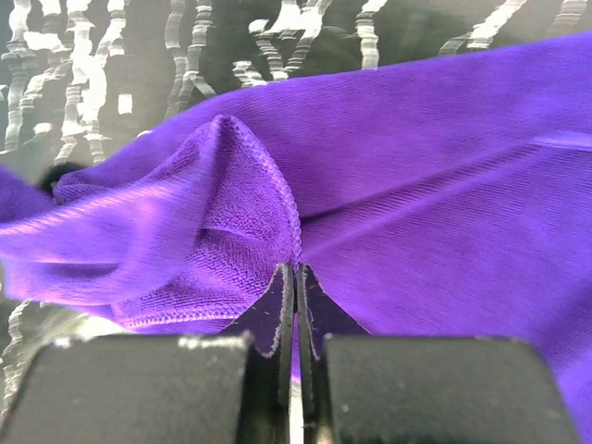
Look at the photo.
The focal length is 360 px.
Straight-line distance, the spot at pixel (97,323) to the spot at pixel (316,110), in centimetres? About 19.2 cm, straight-line.
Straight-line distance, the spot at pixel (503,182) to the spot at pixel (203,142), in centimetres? About 13.2 cm, straight-line.
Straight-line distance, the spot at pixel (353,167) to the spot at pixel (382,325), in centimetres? About 8.2 cm, straight-line.
